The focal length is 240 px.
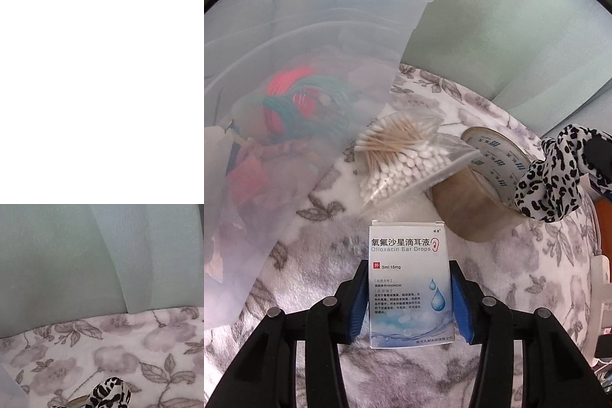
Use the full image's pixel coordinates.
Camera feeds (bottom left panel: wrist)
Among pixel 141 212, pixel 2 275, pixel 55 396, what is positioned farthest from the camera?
pixel 2 275

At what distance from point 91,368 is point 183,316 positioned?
0.447 ft

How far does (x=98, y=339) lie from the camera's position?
12.81 inches

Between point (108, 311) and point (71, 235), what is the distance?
0.125 meters

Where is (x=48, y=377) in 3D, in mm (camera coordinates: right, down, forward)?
(-73, 96, 304)

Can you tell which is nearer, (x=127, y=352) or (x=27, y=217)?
(x=27, y=217)

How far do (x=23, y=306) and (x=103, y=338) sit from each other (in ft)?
0.436

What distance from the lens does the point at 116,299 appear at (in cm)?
32.0

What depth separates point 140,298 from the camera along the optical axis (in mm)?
301

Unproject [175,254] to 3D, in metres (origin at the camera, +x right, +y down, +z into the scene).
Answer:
(0.078, -0.058, 0.241)

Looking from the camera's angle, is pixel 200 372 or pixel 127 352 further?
pixel 127 352

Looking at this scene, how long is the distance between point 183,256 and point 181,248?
0.037ft

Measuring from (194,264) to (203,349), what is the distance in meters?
0.097

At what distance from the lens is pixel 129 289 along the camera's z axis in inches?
11.51

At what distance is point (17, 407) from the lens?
259 millimetres

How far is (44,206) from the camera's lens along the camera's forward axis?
0.240 meters

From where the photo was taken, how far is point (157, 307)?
30.8cm

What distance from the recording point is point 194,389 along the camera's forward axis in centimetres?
21.7

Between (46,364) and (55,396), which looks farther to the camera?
(46,364)

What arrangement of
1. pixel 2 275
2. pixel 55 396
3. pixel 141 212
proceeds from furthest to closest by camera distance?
1. pixel 2 275
2. pixel 55 396
3. pixel 141 212

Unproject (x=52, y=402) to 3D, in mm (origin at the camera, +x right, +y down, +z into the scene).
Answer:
(-61, 117, 266)

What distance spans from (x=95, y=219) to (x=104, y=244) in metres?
0.033

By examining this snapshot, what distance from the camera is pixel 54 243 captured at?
0.270m
